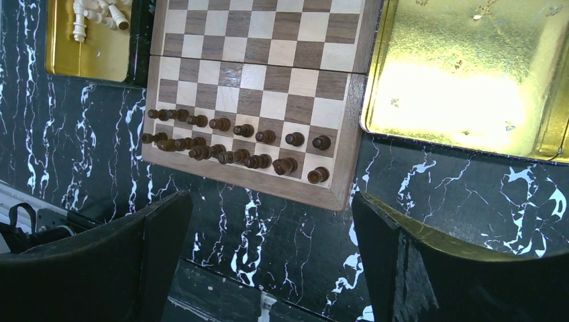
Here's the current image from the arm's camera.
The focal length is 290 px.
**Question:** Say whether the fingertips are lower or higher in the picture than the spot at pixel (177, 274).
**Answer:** higher

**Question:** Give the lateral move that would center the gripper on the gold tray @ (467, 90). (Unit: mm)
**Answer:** right: 184

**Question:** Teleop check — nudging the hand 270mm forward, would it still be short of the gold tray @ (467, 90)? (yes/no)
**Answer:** no

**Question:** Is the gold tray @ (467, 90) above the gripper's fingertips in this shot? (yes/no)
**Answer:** yes

